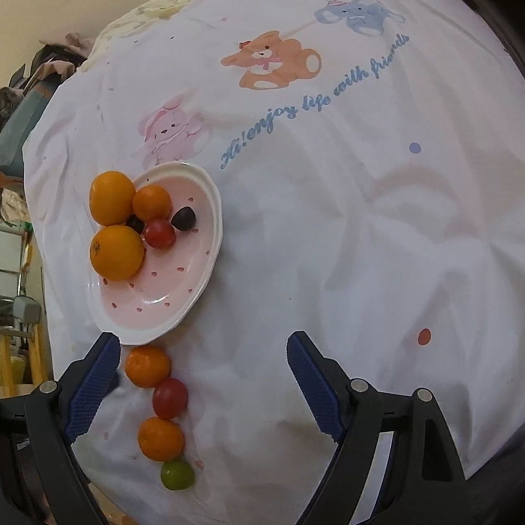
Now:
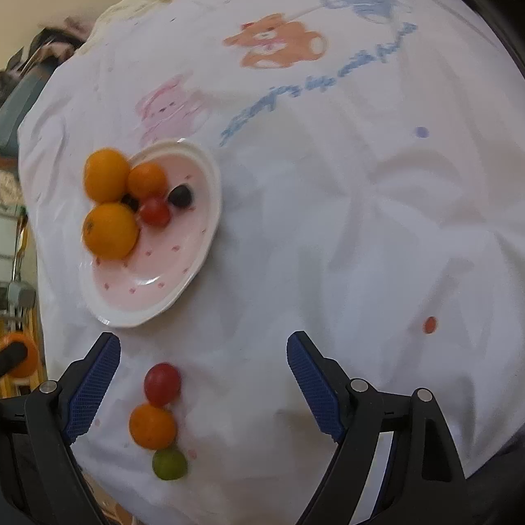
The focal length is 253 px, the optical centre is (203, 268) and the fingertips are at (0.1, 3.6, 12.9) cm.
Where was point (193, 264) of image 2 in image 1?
[197, 285]
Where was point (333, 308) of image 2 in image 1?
[331, 325]
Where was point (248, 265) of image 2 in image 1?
[250, 285]
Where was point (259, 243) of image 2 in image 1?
[261, 264]
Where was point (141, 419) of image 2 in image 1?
[150, 432]
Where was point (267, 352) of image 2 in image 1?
[269, 367]
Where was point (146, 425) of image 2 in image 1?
[154, 437]
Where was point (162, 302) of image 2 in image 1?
[169, 321]
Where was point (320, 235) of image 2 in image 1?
[318, 256]
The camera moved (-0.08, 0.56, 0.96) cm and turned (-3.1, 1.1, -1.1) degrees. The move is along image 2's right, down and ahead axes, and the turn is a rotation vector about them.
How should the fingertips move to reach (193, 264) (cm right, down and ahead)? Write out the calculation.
Match in image 1: (197, 285)
Lens distortion: small
Without the rotation = (197, 285) rotated by (3.1, -1.1, 1.1) degrees = (192, 271)
Shift in y = 271 - 264 = 7 px, too small to triangulate
Estimated depth: about 18.9 cm
Right of the camera = (x - centre x) * depth / focal length = (193 - 203) * 18.9 / 253 = -0.7 cm
Down from the camera = (y - centre y) * depth / focal length = (264 - 268) * 18.9 / 253 = -0.3 cm
Offset = (right, down, depth) - fingertips = (-0.7, -0.3, 18.9) - (0.1, 3.6, 12.9) = (-0.8, -3.9, 6.0) cm
Would the fingertips close on that exact spot? no
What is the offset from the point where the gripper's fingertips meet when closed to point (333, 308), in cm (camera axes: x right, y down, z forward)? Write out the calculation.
Match in image 1: (331, 325)
Lens distortion: noticeable, but triangulation still works here
Without the rotation = (331, 325) rotated by (3.1, -1.1, 1.1) degrees = (323, 313)
Shift in x = 323 - 333 = -10 px
Pixels from centre = 323 - 203 = 120 px
Depth = (focal length * move right - pixels from centre * move ahead) / shift = (253 * (-0.08) - 120 * 0.96) / (-10) = (-20.24 - 115.2) / (-10) = -135.44 / (-10) = 13.5 cm
Right of the camera: about 7.7 cm
Down from the camera: about 2.4 cm
Offset = (right, down, depth) - fingertips = (7.7, 2.4, 13.5) - (0.1, 3.6, 12.9) = (7.6, -1.2, 0.6) cm
Would the fingertips close on that exact spot? no
